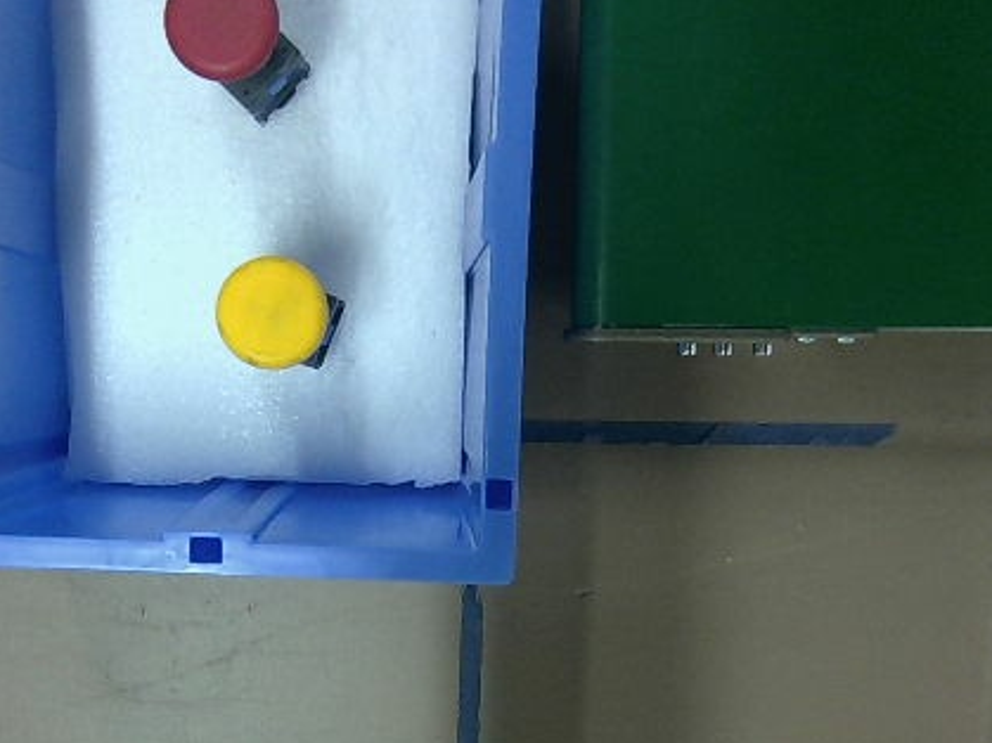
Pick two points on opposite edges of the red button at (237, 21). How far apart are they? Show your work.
Real span ≈ 3.7 cm
Edge pixels: (166, 21), (278, 21)
Span in pixels = 278 − 166 = 112 px
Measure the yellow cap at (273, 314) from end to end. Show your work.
Real span ≈ 3.8 cm
Edge pixels: (273, 256), (273, 367)
Span in pixels = 367 − 256 = 111 px
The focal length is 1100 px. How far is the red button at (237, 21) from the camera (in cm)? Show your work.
Distance from the camera = focal length × real span / span in pixels = 1100 × 3.7 / 112 = 36.3 cm
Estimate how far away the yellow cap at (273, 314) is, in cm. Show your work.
Distance from the camera = focal length × real span / span in pixels = 1100 × 3.8 / 111 = 37.7 cm
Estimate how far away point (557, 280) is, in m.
0.478
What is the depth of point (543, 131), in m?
0.469
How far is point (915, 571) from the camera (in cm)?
49.5
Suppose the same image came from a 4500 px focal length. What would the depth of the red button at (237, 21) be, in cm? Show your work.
Distance from the camera = focal length × real span / span in pixels = 4500 × 3.7 / 112 = 148.7 cm
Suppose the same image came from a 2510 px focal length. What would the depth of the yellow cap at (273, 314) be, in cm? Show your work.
Distance from the camera = focal length × real span / span in pixels = 2510 × 3.8 / 111 = 85.9 cm
